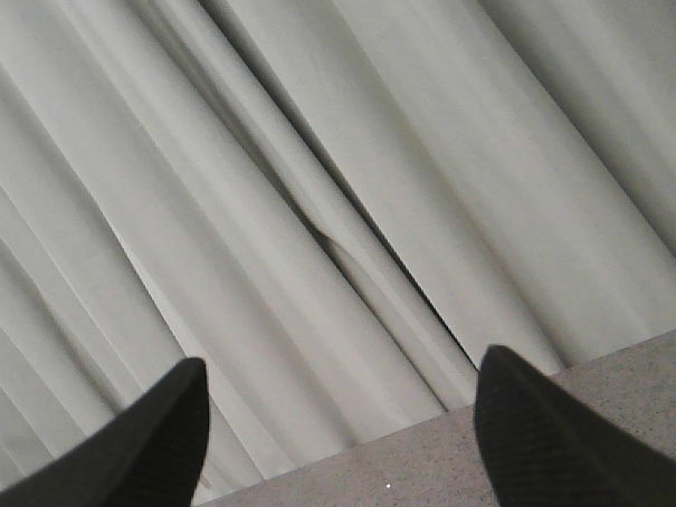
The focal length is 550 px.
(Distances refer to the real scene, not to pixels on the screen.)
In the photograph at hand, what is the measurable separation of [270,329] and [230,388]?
11.6 centimetres

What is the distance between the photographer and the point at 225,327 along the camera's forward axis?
846 millimetres

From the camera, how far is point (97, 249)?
0.930 metres

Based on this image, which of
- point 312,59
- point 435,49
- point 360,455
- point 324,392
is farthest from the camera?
point 324,392

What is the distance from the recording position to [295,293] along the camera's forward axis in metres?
0.799

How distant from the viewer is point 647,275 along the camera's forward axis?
1.930 ft

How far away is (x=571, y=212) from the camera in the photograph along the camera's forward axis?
0.598 m

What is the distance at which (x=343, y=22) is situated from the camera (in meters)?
0.673

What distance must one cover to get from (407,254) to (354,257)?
7.9 cm

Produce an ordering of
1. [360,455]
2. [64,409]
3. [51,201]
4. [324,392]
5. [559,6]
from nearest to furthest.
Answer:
1. [559,6]
2. [360,455]
3. [324,392]
4. [51,201]
5. [64,409]

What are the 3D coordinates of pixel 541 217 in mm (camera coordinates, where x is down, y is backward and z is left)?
(-42, -630, -235)

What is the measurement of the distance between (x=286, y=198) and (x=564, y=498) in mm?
708

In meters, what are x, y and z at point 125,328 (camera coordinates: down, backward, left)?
(0.127, -0.937, 0.359)

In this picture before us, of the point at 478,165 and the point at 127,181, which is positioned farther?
the point at 127,181

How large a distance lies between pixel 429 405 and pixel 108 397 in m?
0.652

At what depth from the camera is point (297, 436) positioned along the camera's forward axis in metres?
0.864

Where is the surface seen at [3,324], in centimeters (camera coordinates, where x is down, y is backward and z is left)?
(13.3, -105.0, 62.9)

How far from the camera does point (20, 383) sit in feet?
3.656

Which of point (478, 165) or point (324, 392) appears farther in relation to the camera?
point (324, 392)

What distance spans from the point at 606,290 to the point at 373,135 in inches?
12.66

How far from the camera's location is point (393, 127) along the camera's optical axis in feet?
2.192

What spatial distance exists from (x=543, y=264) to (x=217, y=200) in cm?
46.8
